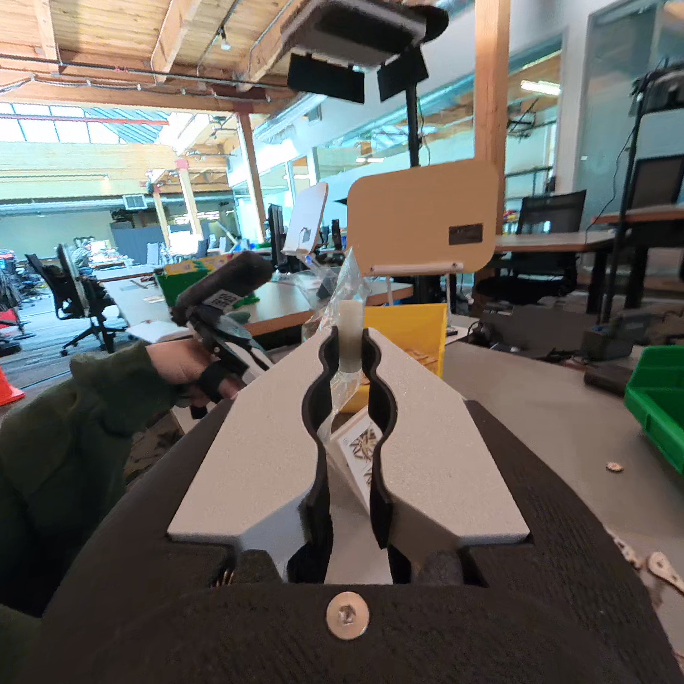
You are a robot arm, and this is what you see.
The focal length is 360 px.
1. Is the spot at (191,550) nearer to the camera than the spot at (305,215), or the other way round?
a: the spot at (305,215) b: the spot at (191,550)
b
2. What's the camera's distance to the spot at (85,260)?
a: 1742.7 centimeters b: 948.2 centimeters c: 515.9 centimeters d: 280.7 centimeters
c
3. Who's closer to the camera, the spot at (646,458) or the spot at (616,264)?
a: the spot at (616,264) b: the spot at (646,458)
b
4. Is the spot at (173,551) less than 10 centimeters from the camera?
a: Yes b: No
a
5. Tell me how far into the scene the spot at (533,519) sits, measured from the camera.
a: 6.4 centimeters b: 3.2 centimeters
a
